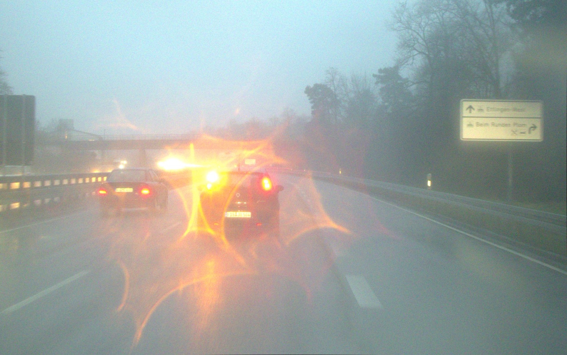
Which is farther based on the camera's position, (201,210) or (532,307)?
(532,307)

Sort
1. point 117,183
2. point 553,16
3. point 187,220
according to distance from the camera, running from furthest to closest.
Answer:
point 553,16
point 117,183
point 187,220

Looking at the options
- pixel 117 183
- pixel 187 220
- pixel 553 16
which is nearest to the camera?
pixel 187 220

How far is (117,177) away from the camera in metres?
28.1

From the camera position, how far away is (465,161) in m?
43.1

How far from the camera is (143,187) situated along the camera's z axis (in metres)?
28.1

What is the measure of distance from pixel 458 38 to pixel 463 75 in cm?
155

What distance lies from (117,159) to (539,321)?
72.1 feet

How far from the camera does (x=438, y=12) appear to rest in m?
42.8

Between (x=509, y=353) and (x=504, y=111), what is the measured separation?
10.1 meters

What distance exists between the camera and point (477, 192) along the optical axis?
43.0 metres

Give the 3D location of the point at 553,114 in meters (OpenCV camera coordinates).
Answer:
(11.49, -2.47, 42.70)

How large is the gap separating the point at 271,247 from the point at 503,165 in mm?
25855

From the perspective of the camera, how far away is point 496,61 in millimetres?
42774

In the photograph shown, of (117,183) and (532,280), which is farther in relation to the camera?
(532,280)

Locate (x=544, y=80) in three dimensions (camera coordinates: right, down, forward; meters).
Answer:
(11.09, -3.89, 42.68)

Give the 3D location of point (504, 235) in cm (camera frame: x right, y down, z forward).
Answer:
(945, 260, 4287)

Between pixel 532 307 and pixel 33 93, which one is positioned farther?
pixel 532 307

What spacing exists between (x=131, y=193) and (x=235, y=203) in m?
9.58

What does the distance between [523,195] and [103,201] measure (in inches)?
834

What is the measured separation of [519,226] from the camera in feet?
140

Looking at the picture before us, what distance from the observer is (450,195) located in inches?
1702

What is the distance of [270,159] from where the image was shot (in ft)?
62.6
